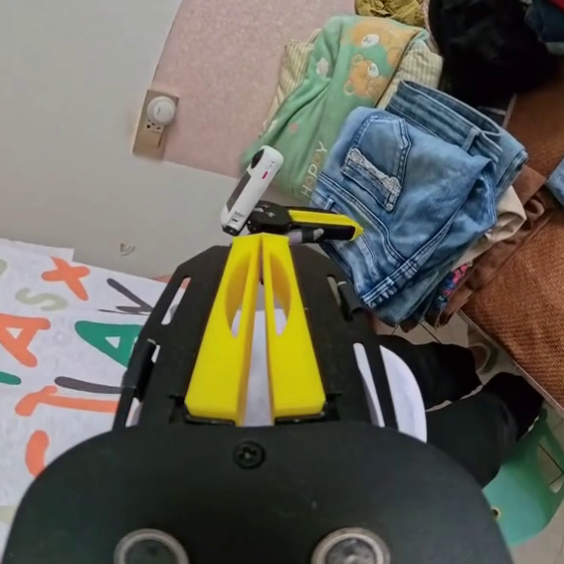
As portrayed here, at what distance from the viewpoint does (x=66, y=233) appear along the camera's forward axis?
0.680 metres

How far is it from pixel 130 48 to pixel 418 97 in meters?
0.679

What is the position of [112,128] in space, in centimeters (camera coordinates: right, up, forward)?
(-44.9, 38.9, 57.9)

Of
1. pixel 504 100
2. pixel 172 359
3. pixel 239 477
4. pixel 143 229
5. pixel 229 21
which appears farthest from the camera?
pixel 143 229

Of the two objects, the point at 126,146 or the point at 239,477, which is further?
the point at 126,146

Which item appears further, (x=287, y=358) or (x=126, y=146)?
(x=126, y=146)

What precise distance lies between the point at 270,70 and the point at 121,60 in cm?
41.1

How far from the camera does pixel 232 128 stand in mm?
708

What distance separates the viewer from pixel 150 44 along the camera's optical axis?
0.486m

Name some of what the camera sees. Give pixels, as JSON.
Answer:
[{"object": "jeans", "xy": [412, 195]}]

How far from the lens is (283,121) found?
0.672m

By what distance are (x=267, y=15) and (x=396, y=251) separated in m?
0.726

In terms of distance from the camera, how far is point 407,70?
452mm

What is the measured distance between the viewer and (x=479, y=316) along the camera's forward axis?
0.451 m

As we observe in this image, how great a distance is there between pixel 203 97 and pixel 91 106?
0.307m

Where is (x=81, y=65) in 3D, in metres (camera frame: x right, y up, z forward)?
(-0.507, 0.521, 0.444)

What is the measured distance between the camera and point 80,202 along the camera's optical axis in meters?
0.652

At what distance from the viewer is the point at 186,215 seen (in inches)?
31.99
